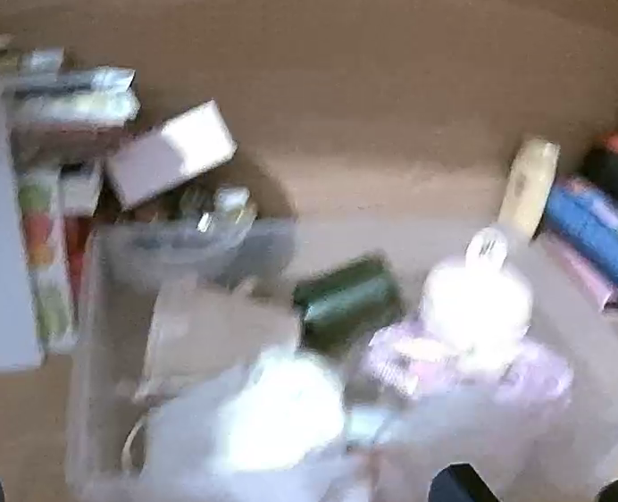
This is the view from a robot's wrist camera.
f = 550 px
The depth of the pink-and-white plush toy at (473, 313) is 26 centimeters.
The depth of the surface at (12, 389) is 26 centimeters.
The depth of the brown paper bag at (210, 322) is 24 centimeters.
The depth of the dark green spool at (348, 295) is 29 centimeters.
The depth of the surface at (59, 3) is 30 centimeters.
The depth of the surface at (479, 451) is 19 centimeters.
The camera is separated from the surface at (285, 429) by 20 centimeters.
